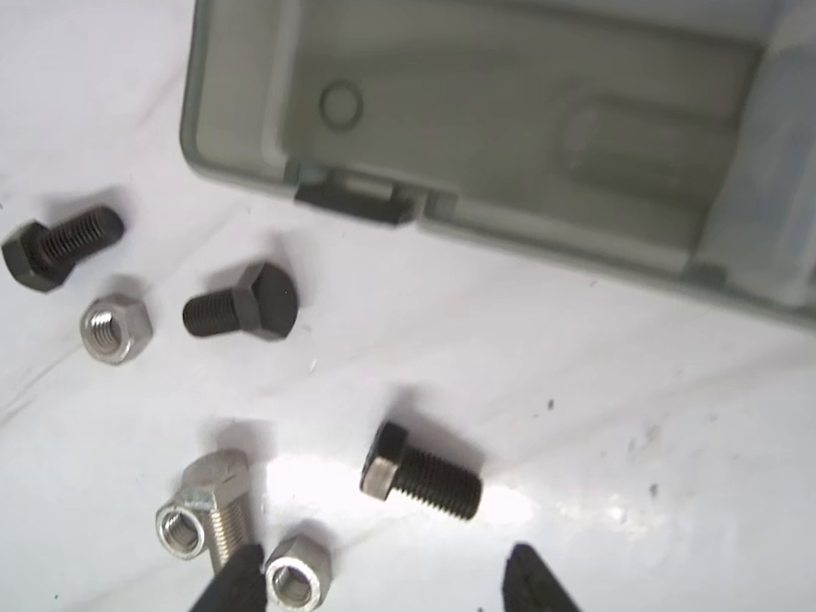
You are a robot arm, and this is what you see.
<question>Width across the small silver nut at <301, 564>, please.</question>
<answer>approx. 2.6 centimeters</answer>
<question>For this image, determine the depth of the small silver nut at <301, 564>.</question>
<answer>approx. 19.2 centimeters</answer>
